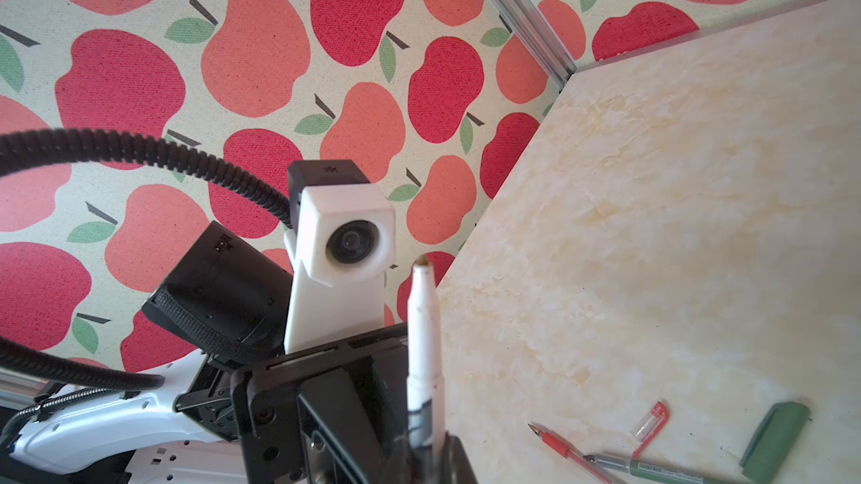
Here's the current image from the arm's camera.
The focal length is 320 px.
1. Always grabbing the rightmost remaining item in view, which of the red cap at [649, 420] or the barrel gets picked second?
The barrel.
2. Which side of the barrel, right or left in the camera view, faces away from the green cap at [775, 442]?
Left.
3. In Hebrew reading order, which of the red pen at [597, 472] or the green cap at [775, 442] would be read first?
The green cap.
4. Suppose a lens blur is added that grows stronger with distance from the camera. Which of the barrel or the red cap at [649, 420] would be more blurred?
The red cap.
